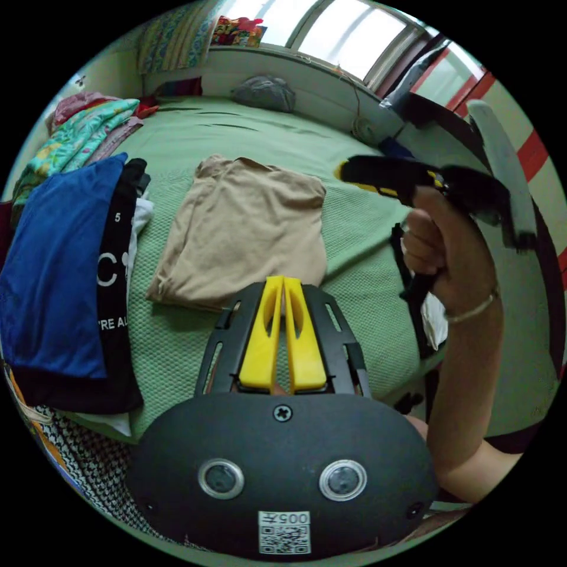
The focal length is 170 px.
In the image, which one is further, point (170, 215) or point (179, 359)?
point (170, 215)

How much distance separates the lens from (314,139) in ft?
2.05

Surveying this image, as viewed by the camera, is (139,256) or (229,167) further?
(229,167)

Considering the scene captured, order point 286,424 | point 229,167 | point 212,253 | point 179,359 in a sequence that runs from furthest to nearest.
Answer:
point 229,167
point 212,253
point 179,359
point 286,424

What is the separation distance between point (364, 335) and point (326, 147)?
82.4 centimetres

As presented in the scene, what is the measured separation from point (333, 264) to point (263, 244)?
5.51 inches

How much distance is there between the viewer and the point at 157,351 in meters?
0.18

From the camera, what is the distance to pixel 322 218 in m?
0.37

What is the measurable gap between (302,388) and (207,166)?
0.42 m

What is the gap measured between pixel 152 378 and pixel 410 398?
1.47m

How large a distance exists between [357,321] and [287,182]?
33.2cm

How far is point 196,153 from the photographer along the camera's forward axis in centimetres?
32.7

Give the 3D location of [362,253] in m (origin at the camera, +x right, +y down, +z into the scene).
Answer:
(0.174, -0.076, 0.351)

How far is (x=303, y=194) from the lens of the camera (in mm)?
332

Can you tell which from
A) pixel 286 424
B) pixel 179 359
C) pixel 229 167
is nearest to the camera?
pixel 286 424

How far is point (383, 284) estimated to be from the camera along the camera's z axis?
14.06 inches

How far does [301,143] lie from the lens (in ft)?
1.77

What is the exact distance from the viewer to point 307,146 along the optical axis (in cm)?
54.2

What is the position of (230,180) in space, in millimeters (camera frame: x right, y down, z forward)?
(-113, -216, 285)

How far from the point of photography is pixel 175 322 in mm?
203

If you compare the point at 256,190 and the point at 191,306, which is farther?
the point at 256,190

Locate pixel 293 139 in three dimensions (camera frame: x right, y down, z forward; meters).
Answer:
(0.030, -0.631, 0.541)

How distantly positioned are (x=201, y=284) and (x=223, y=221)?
0.12 metres
